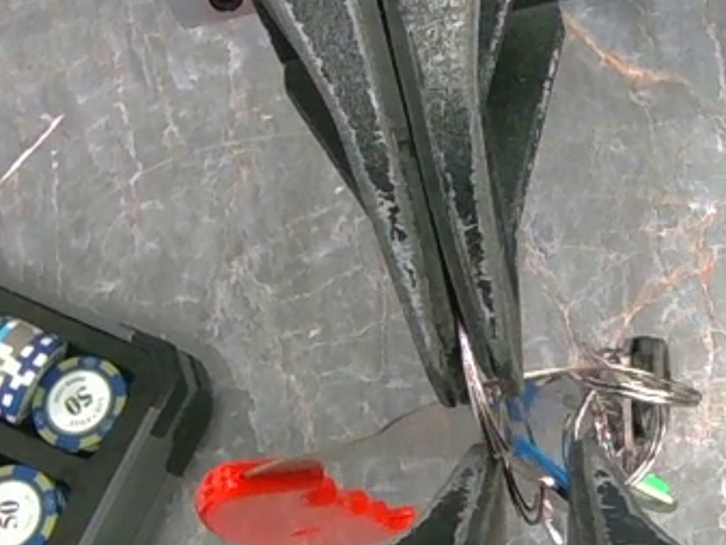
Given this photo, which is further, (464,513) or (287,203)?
(287,203)

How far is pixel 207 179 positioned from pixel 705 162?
0.808 feet

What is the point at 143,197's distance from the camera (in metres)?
0.500

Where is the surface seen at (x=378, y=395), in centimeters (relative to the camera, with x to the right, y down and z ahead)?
(0.8, 5.7, 43.2)

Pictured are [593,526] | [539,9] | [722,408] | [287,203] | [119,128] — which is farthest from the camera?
[119,128]

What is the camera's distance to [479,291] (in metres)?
0.122

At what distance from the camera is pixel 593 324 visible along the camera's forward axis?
0.418m

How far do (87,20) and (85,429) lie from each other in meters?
0.245

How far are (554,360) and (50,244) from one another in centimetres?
26.0

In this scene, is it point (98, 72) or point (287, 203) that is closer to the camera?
point (287, 203)

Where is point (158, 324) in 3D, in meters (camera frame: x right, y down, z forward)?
(-0.095, 0.026, 0.473)

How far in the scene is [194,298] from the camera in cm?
47.3

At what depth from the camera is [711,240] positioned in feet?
1.367

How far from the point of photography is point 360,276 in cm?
45.5

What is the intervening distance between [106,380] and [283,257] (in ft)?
0.336

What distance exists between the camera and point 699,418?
0.391m

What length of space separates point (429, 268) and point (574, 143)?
13.67 inches

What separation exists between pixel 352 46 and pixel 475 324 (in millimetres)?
38

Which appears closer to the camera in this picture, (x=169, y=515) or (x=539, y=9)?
(x=539, y=9)

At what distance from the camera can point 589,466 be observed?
12.7 cm

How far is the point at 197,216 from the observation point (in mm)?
488

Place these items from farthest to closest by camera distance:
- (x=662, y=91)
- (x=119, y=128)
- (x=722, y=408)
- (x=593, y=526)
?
(x=119, y=128) → (x=662, y=91) → (x=722, y=408) → (x=593, y=526)

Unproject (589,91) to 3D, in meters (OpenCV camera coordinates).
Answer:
(0.112, -0.090, 0.458)
